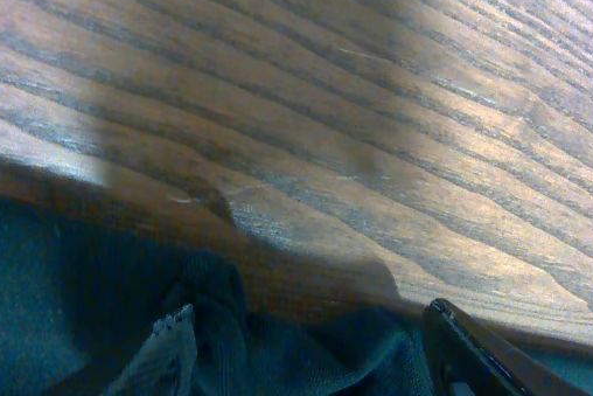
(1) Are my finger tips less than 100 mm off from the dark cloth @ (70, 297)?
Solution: Yes
